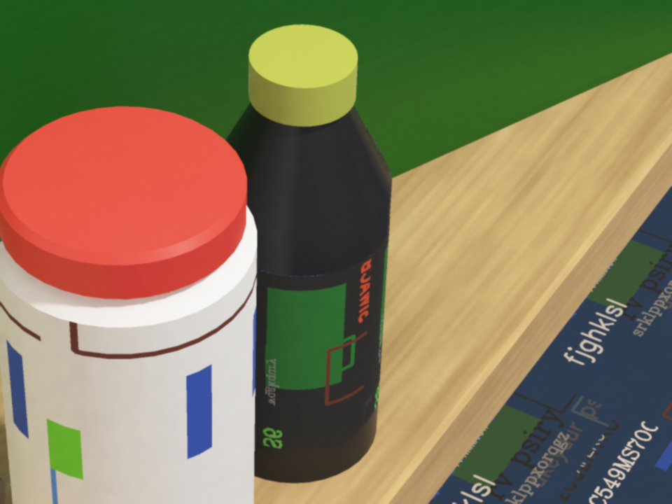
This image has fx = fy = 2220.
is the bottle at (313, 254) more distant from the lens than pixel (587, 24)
no
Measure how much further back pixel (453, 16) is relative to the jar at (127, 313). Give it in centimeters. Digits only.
21.9
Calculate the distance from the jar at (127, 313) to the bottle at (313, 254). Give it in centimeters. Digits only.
8.6
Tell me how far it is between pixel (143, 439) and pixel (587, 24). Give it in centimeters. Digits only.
31.2
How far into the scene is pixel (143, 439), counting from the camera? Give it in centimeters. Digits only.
57.7
